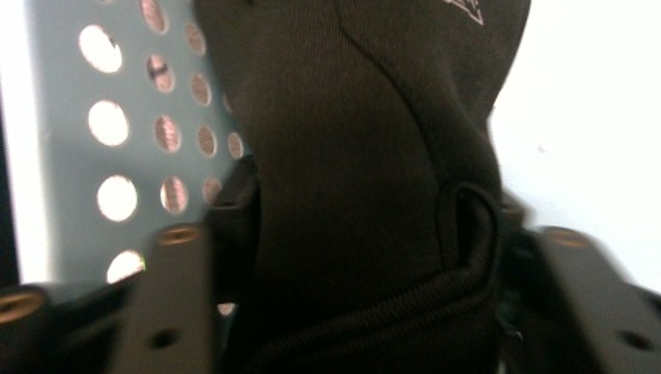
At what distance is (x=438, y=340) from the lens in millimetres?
69

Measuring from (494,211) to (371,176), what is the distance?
2.8 cm

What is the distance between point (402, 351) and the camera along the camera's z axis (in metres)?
0.068

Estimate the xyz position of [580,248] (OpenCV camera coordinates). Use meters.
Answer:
(0.050, 0.012, 0.067)

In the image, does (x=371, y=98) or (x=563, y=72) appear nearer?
(x=371, y=98)

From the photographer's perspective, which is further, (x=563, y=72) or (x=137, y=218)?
(x=563, y=72)

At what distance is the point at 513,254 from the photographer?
7.4cm

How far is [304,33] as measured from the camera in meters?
0.075

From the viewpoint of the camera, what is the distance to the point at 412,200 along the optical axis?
73 mm

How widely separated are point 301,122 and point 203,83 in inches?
1.47

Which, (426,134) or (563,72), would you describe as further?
(563,72)

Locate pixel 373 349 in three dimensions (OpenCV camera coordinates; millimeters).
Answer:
(9, 33, 67)

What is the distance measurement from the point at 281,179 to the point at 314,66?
0.085 feet

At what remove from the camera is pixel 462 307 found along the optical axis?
0.224ft

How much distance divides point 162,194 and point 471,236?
0.070 meters

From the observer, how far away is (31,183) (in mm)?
59

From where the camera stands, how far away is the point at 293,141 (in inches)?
2.90

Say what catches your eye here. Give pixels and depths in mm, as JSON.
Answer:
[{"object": "black glove", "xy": [367, 156], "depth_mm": 72}]
